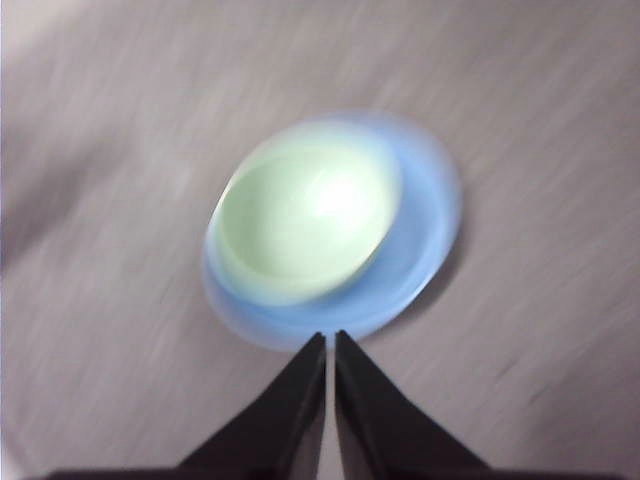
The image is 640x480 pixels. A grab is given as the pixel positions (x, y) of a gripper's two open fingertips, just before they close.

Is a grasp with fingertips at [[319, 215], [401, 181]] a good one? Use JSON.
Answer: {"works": true}

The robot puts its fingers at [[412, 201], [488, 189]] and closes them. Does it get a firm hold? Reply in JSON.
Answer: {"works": false, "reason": "misses"}

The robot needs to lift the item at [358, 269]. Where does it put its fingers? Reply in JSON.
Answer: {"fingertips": [[312, 276], [320, 327]]}

